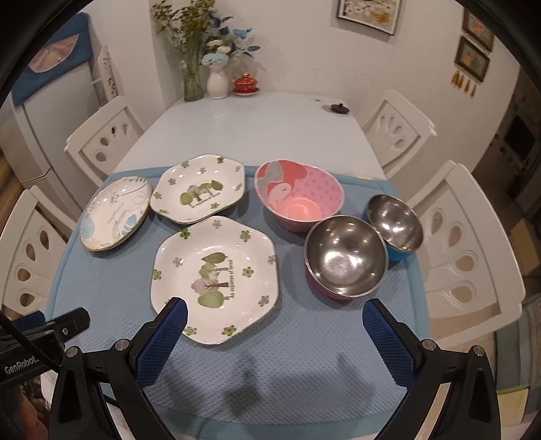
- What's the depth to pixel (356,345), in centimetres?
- 25.0 centimeters.
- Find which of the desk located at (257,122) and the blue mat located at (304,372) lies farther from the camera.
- The desk.
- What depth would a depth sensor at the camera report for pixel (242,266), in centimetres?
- 30.6 centimeters.
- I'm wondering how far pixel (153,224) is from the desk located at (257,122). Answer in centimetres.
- 44.7 centimeters.
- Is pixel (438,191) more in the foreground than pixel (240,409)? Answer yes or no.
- No.
